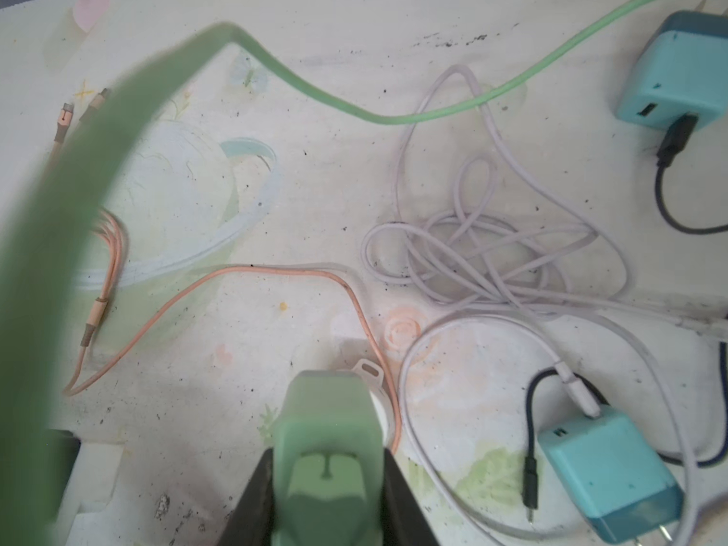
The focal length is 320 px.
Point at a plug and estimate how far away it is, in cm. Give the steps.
Pixel: (623, 488)
Endpoints: (571, 498), (653, 449)
Span in pixels = √((653 − 571)² + (498 − 449)²) = 96 px
Real span ≈ 4.2 cm
Distance from the camera = focal length × real span ÷ span in pixels = 320 × 4.2 ÷ 96 = 14.0 cm
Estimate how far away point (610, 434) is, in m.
0.153
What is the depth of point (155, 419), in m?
0.255
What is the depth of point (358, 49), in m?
0.249
